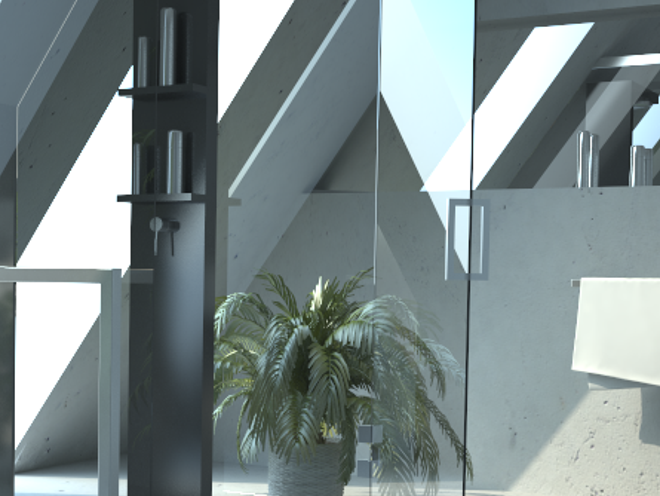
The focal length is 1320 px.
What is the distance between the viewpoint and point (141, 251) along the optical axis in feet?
8.44

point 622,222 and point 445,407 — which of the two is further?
point 622,222

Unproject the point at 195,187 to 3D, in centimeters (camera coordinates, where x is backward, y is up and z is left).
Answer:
(-364, 17, 37)

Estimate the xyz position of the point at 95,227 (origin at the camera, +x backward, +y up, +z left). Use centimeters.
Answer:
(-263, 4, 47)

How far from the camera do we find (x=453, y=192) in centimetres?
259

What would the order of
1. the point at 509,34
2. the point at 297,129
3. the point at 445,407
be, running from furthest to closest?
the point at 509,34 → the point at 297,129 → the point at 445,407

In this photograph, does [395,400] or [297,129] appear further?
[297,129]

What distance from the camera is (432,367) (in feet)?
8.97

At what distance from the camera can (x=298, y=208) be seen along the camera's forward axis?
3.56m

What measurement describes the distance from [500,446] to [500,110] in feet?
4.55

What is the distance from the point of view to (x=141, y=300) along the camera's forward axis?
257 centimetres

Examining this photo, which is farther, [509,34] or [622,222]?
[509,34]

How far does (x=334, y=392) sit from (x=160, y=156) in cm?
83

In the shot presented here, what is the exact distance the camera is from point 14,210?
107 inches

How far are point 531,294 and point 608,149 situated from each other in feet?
2.13

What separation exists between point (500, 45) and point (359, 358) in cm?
249

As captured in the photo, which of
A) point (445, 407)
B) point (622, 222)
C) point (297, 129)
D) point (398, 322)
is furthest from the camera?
point (622, 222)

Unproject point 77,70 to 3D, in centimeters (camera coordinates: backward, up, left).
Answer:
(-266, 36, 51)

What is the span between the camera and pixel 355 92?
3494mm

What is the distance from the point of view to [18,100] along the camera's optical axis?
107 inches

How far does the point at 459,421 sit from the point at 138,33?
97 cm

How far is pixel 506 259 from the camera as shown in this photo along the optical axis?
5.42m

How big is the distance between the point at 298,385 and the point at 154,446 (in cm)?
47
